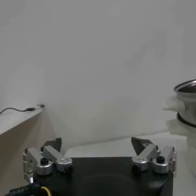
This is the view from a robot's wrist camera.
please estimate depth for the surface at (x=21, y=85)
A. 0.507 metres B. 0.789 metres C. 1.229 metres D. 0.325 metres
B.
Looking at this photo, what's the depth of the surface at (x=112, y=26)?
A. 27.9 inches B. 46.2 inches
A.
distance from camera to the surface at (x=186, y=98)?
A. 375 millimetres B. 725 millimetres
A.
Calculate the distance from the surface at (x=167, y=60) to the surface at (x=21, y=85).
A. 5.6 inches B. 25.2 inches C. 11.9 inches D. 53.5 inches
B.
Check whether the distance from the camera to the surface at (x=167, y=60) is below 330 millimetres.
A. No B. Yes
A.
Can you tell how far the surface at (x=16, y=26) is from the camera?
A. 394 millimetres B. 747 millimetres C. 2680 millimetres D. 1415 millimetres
B.
